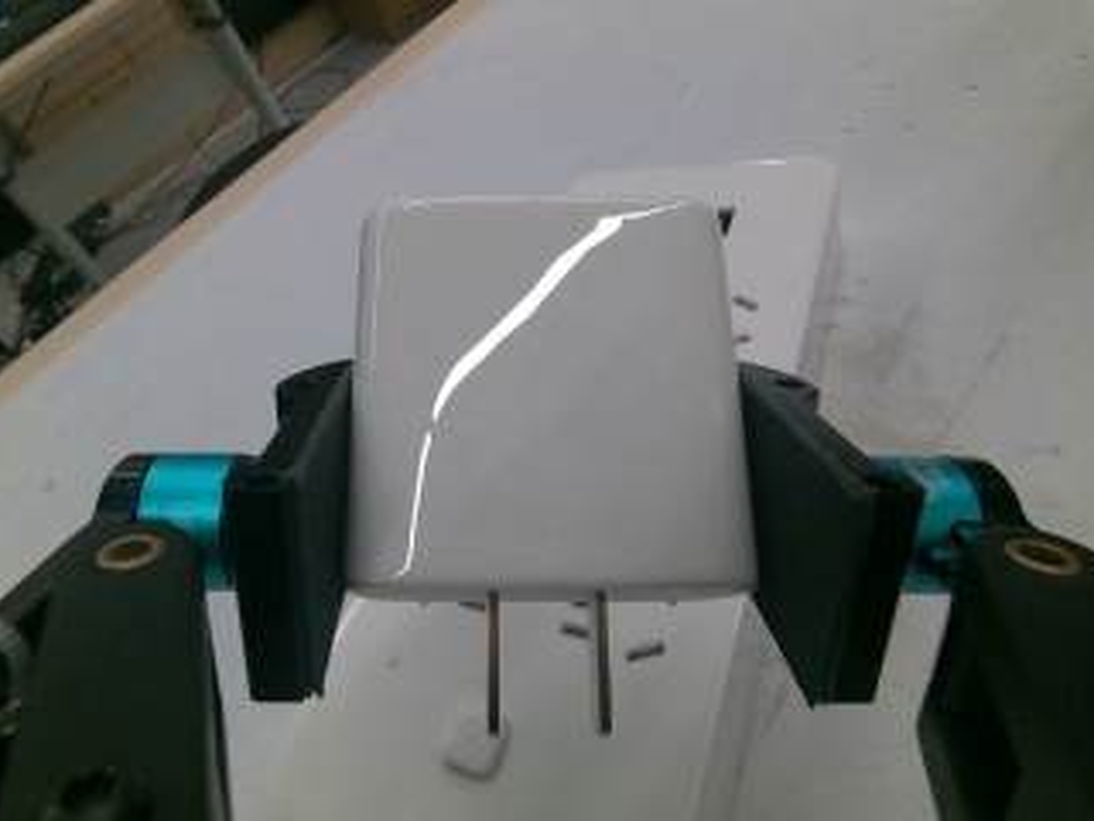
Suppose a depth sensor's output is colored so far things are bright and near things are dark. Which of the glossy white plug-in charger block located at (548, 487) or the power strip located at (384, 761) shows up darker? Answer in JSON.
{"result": "the glossy white plug-in charger block"}

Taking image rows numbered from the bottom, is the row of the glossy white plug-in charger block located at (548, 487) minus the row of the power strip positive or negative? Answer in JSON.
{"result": "positive"}

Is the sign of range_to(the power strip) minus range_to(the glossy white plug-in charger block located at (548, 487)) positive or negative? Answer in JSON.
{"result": "positive"}

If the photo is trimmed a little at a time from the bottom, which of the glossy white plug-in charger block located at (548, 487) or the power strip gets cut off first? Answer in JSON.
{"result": "the power strip"}

